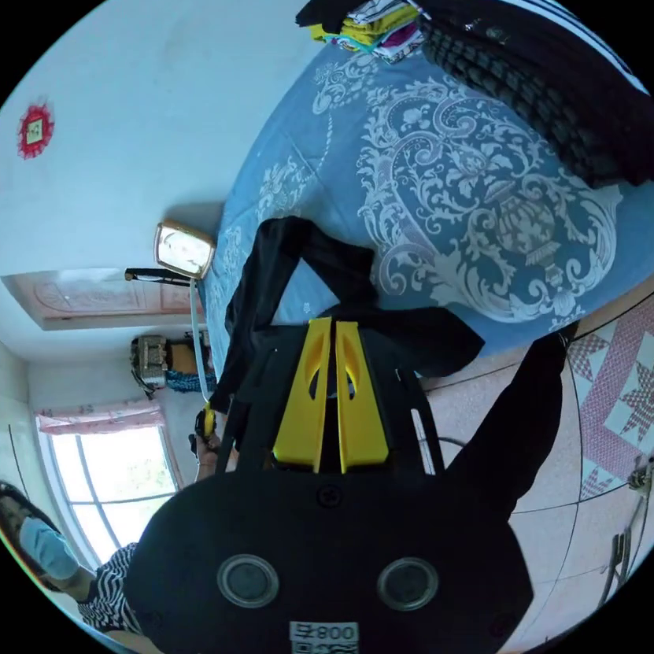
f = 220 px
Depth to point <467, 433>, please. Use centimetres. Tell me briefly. The distance between the lens and point <467, 433> is 68.4 cm.
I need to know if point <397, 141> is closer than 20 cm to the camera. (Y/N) N
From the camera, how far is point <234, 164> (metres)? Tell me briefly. Seen from the camera, point <234, 164> lies at a depth of 0.767 m.
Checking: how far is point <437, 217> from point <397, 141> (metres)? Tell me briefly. Going straight from point <437, 217> to point <397, 141> covers 0.160 m.
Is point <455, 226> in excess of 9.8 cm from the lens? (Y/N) Y
